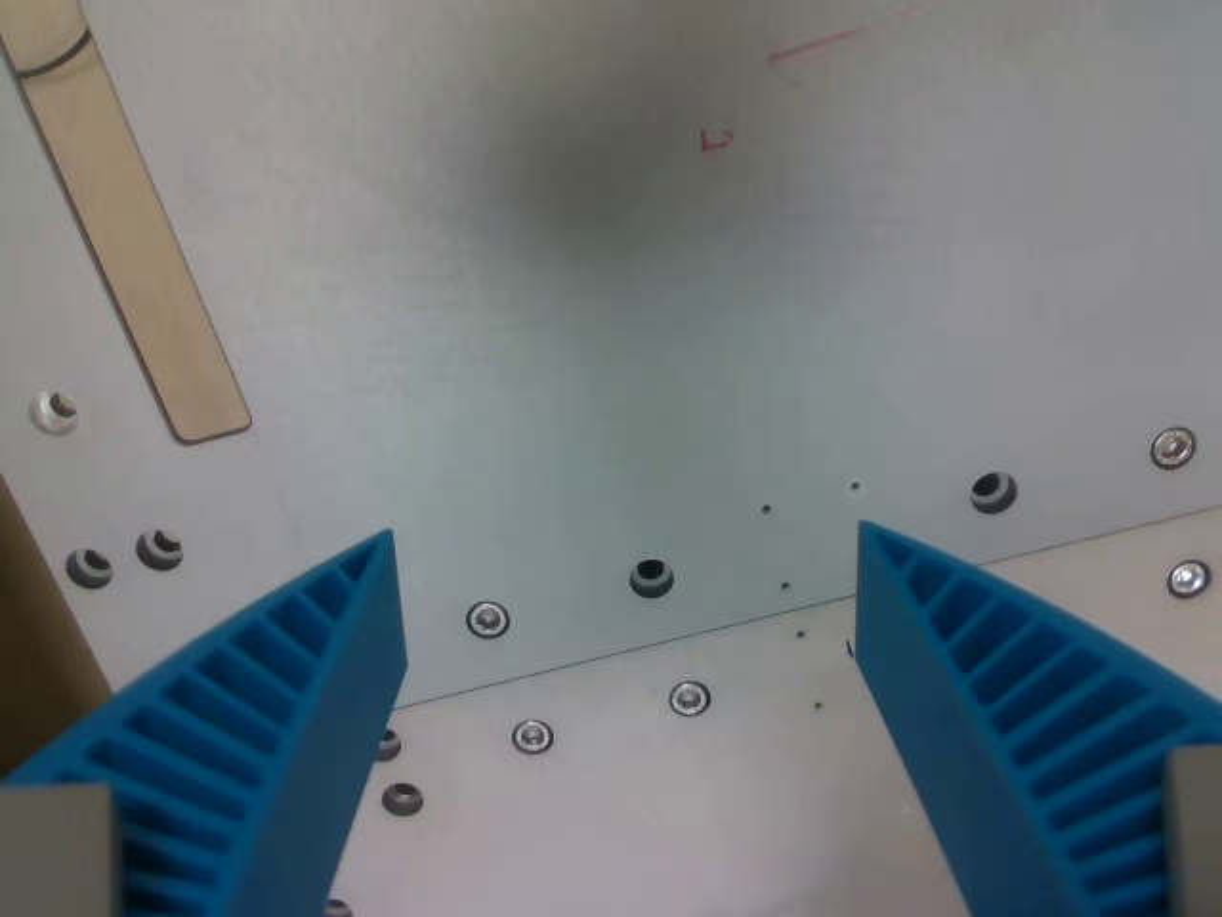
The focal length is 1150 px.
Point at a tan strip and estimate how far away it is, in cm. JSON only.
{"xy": [134, 230], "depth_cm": 31.7}
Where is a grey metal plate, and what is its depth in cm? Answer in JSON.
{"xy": [631, 325], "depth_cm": 33.2}
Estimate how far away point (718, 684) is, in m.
0.385
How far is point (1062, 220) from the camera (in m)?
0.323
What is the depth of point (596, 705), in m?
0.386
